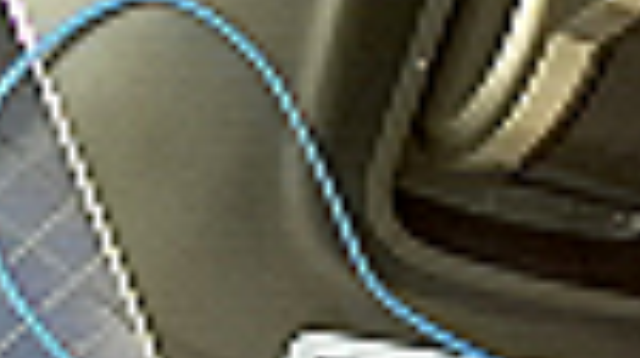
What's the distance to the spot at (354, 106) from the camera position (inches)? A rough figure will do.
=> It's roughly 13 in from the lens.
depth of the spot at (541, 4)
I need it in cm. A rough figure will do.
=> Looks like 26 cm.
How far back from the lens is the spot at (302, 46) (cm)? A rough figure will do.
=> It's roughly 33 cm from the lens.
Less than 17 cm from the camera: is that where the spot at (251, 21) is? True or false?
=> False
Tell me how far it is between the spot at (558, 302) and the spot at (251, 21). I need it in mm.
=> Close to 186 mm.
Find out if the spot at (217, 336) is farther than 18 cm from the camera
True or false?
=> True
